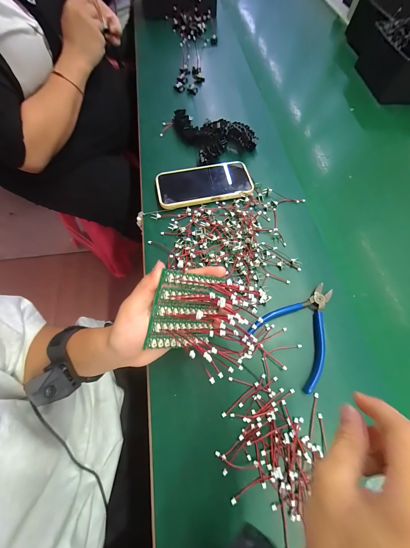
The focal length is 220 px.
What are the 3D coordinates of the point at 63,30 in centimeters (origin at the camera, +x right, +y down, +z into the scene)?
(-28.7, -49.3, 44.6)

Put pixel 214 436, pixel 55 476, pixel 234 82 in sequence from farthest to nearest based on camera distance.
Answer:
pixel 234 82 > pixel 55 476 > pixel 214 436

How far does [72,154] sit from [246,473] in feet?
2.452

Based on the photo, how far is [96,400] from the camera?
0.371 m

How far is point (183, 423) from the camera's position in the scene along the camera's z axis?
0.262 metres

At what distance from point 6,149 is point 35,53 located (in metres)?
0.199

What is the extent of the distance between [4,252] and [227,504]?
1.472 meters

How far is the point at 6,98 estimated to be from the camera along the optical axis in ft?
1.328

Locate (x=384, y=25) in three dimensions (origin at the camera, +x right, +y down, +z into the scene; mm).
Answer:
(463, -640, 567)

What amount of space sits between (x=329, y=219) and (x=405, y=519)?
0.538 m

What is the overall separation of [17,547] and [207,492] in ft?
0.657

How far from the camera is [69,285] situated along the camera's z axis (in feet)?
3.928

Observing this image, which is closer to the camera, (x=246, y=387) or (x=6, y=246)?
(x=246, y=387)

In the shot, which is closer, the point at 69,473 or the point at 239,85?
the point at 69,473

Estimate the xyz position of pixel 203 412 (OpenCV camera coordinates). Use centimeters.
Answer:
(-0.2, 16.8, 26.7)

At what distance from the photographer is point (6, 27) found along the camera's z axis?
1.401ft

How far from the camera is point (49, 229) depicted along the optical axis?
49.83 inches

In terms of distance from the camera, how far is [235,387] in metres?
0.276

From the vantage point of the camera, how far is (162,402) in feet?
0.882

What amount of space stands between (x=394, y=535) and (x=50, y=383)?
0.279 m

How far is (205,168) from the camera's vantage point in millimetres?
425

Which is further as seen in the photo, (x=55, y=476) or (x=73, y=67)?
(x=73, y=67)

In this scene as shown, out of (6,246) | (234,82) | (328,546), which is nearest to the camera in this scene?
(328,546)
